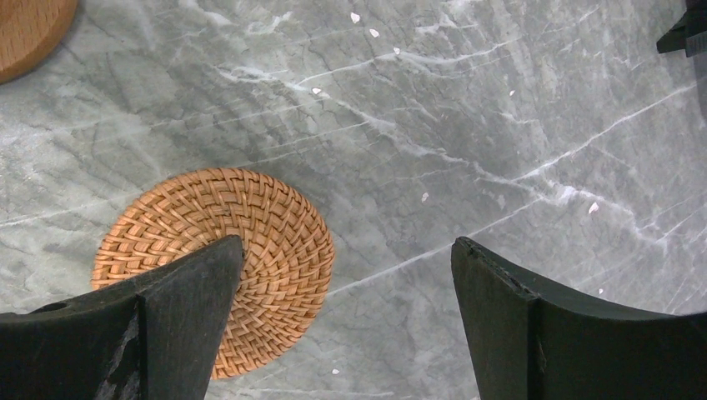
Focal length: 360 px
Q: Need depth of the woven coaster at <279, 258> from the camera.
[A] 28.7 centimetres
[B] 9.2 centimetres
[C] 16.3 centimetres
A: C
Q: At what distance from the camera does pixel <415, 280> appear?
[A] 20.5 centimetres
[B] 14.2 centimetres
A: A
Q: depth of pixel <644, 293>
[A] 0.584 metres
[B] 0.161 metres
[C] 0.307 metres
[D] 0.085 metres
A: C
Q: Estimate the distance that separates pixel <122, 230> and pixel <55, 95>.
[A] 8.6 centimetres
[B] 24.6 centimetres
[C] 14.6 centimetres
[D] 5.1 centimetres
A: D
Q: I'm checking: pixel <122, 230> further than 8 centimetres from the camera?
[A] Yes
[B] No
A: A
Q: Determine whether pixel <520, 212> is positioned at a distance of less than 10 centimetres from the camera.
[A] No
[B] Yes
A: A
